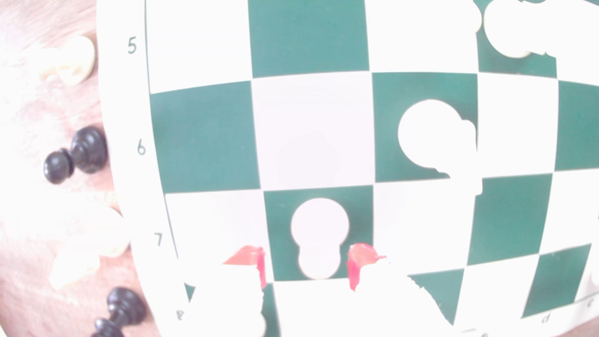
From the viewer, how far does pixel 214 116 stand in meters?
0.12

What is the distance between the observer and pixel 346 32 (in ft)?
0.37

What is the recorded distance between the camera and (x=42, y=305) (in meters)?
0.16

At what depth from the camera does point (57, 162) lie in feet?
0.32

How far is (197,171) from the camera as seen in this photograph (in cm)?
12.7

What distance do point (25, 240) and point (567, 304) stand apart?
289mm

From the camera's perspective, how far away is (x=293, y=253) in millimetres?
137

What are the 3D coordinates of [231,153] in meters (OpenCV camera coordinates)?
(-0.028, -0.008, 0.125)

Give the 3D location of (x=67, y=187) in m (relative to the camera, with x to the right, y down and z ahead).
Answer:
(-0.105, 0.005, 0.131)

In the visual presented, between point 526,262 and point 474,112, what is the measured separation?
7.2cm

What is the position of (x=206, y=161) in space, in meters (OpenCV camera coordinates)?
(-0.037, -0.005, 0.126)

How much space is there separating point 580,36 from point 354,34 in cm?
9.6

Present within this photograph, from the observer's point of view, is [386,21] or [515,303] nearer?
[386,21]

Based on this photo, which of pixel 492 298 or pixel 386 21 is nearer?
pixel 386 21

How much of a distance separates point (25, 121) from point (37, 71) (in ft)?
0.18

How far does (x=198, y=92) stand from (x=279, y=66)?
0.03 meters

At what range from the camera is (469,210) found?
13.0 cm

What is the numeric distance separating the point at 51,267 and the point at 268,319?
117mm

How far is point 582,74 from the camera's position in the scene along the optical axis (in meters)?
0.11

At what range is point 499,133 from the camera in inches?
4.77
